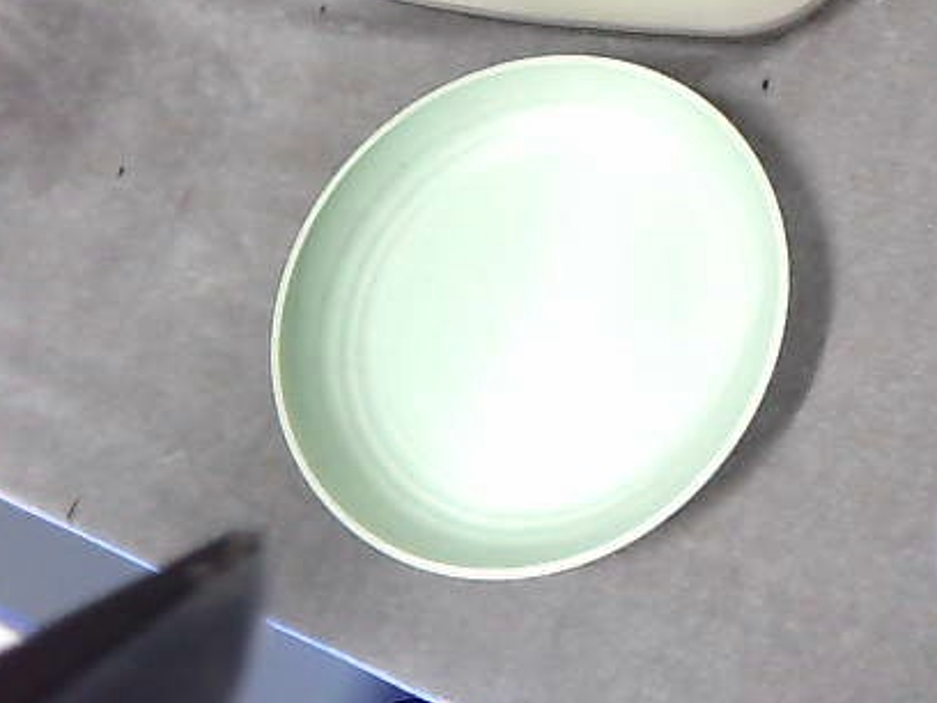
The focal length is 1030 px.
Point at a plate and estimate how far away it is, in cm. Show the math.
Location: (529, 327)
Opposite edges: (334, 514), (727, 120)
Size in the image = sqrt((727 - 334)^2 + (514 - 120)^2) = 556 px
Actual size: about 19.8 cm
Depth = focal length * actual size / size in the image = 1030 * 19.8 / 556 = 36.7 cm
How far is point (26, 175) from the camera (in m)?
0.495
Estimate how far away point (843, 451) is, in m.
0.345
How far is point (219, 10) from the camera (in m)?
0.493
